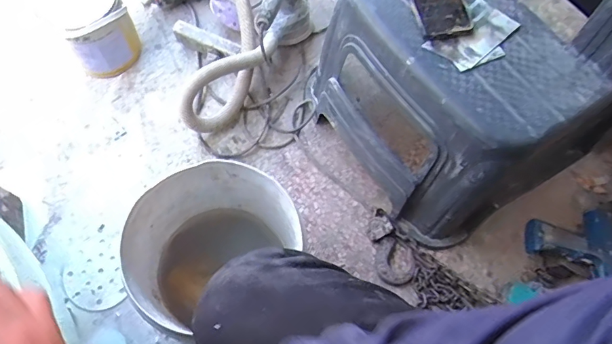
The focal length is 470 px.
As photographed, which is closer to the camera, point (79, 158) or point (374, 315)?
point (374, 315)

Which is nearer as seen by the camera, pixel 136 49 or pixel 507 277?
pixel 507 277

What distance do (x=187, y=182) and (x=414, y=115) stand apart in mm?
372

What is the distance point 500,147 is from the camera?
0.67 meters

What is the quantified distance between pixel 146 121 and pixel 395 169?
0.56 m

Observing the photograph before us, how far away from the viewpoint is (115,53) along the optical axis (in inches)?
40.94

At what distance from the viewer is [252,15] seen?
1047mm

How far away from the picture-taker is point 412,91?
0.73 metres

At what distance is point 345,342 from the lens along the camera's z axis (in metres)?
0.37

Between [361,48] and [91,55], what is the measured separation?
23.81 inches

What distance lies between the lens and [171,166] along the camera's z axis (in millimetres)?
976

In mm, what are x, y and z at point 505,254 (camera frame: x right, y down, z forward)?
(379, 161, 938)

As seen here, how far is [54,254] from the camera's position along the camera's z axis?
0.88 metres

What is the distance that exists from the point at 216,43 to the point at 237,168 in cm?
44.4

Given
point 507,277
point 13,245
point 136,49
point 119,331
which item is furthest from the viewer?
point 136,49

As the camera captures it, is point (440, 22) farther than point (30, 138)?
No

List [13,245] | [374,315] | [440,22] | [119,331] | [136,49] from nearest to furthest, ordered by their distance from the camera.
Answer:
[374,315], [13,245], [440,22], [119,331], [136,49]

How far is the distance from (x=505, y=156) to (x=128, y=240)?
54.8cm

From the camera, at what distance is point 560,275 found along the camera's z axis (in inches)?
36.04

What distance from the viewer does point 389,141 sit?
3.486ft

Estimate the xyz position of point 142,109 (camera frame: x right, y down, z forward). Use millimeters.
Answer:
(-377, -143, 1034)

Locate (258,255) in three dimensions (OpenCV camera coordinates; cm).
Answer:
(-5.5, 9.5, 51.9)

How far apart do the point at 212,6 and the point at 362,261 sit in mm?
697
